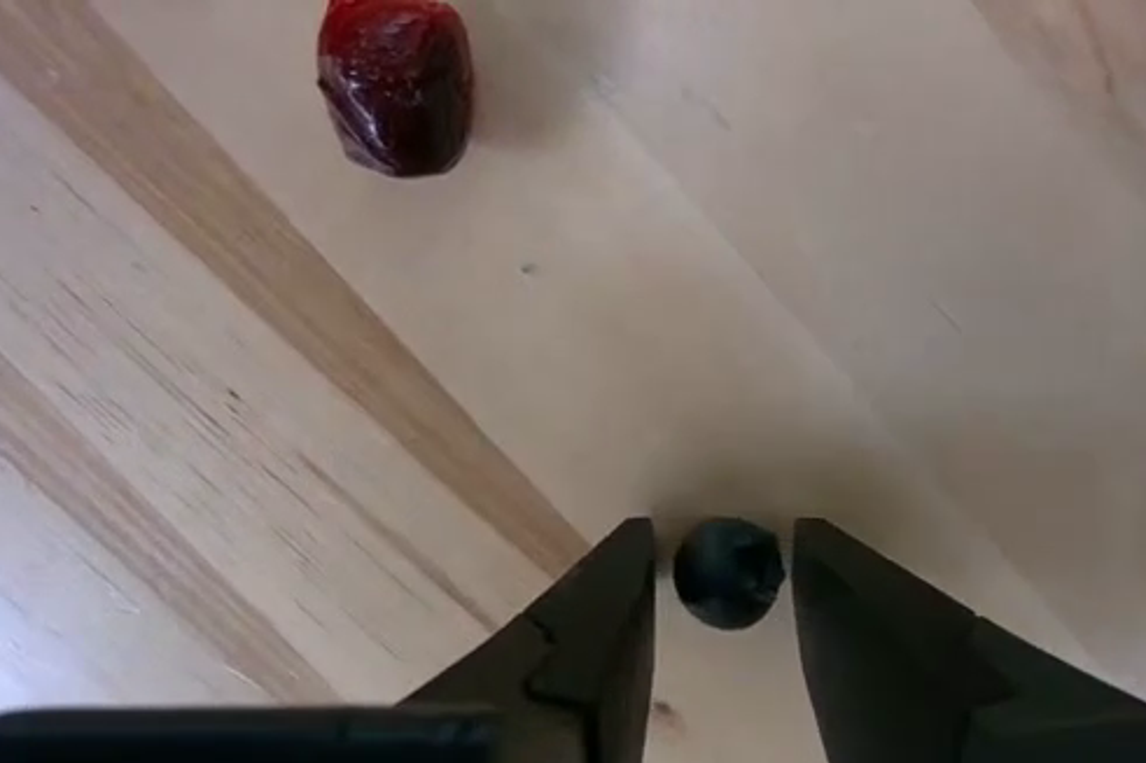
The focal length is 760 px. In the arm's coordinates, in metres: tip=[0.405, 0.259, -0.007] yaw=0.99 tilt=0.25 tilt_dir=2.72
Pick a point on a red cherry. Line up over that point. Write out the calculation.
Red cherry: at (395, 47)
Going straight down, the gripper lands at: (737, 558)
Gap right in the image ≈ -0.042 m
Gap up in the image ≈ 0.066 m
Image right, in the arm's axes = (cos(yaw), sin(yaw)) = (cos(0.99), sin(0.99)) = (0.549, 0.836)
Image up, in the arm's axes = (-sin(yaw), cos(yaw)) = (-0.836, 0.549)
Move = gap right * image right + gap up * image up = -0.042 * (0.549, 0.836) + 0.066 * (-0.836, 0.549) = (-0.078, 0.001) m
Goal = tip + move = (0.405, 0.259) + (-0.078, 0.001) = (0.327, 0.260) m
Distance to move = sqrt((-0.078)^2 + 0.001^2) = 0.078 m
Already lined up (within 0.02 m)? 0.078 >= 0.02, so no
